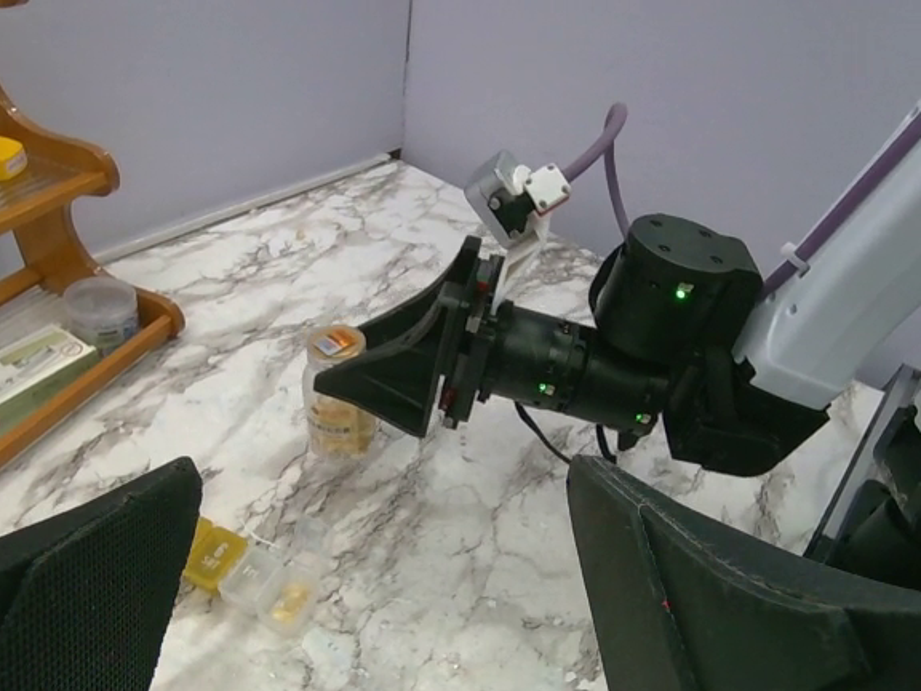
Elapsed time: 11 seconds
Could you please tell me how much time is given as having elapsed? The elapsed time is 11 seconds.
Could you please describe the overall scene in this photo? A black and white robot arm reaches across a white marble-patterned surface, with its dark gripper at a clear container. A wooden shelf holding a few items stands on the left, and a small segmented case with a yellow section lies nearer the camera. Plain pale walls form the background, and two dark gripper fingers show at the bottom of the view.
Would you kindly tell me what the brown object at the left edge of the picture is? It is a wooden shelf with curved sides.
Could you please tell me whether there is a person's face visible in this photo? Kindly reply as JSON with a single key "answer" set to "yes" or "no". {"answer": "no"}
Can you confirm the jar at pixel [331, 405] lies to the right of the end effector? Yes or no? No.
